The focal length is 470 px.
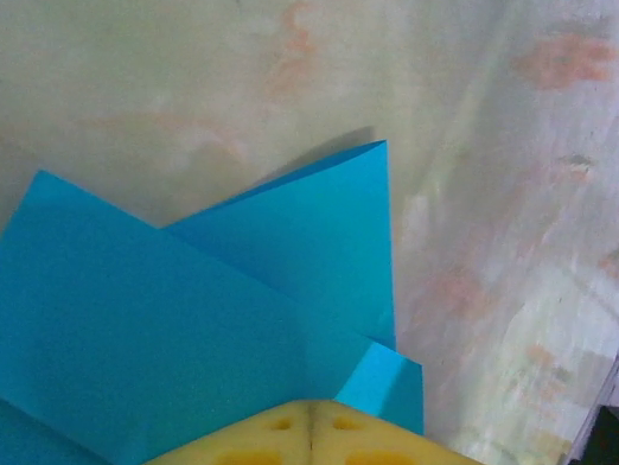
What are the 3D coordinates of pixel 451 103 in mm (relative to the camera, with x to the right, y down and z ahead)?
(36, -33, 120)

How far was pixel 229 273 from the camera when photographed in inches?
2.84

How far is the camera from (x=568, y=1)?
17.3 cm

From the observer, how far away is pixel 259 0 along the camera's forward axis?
69 mm

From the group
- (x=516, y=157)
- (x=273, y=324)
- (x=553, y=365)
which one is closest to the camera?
(x=273, y=324)

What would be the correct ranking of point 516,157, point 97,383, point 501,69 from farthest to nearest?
point 516,157, point 501,69, point 97,383

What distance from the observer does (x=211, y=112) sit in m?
0.067

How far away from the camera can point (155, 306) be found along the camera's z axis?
0.210 feet

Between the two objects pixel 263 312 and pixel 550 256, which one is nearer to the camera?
pixel 263 312

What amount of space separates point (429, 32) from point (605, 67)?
0.590 feet

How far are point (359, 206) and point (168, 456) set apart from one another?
0.183 feet

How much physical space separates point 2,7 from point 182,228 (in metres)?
0.032

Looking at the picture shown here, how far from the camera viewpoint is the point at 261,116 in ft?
0.242

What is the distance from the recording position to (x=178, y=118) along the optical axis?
0.207ft

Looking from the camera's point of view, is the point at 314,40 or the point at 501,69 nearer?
the point at 314,40

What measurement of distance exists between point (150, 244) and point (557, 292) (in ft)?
0.819

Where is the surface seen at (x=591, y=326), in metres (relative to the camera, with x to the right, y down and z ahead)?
(0.226, 0.076, 0.369)

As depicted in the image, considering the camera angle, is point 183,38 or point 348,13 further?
point 348,13

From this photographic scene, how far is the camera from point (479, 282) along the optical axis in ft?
0.524

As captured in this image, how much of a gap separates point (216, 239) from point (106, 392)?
26mm

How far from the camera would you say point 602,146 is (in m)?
0.267

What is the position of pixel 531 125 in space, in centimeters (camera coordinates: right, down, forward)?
(8.0, -3.9, 16.9)

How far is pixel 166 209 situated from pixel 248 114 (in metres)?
0.020
